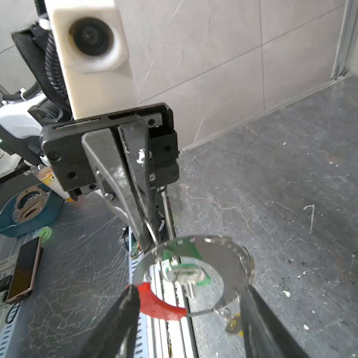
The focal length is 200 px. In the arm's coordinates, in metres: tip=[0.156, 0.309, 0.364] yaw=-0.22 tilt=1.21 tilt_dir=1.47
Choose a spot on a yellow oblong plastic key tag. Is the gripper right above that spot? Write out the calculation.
Yellow oblong plastic key tag: at (232, 323)
Spot straight below the gripper: (247, 348)
Gap right in the image ≈ -0.018 m
Gap up in the image ≈ 0.032 m
Image right, in the arm's axes = (cos(yaw), sin(yaw)) = (cos(-0.22), sin(-0.22)) = (0.976, -0.218)
Image up, in the arm's axes = (-sin(yaw), cos(yaw)) = (0.218, 0.976)
Move = gap right × image right + gap up × image up = -0.018 × (0.976, -0.218) + 0.032 × (0.218, 0.976) = (-0.011, 0.035) m
New position = tip + move = (0.156, 0.309) + (-0.011, 0.035) = (0.145, 0.344) m
Length of the move = √((-0.011)² + 0.035²) = 0.037 m
Lined up (within 0.02 m)? 0.037 ≥ 0.02, so no
